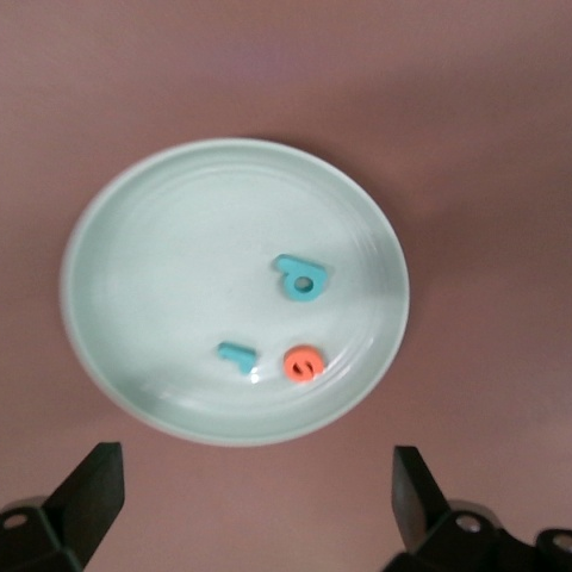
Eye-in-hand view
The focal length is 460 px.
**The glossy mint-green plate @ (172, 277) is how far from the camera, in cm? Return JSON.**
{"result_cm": 28.0}

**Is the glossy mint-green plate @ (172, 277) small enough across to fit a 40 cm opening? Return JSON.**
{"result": true}

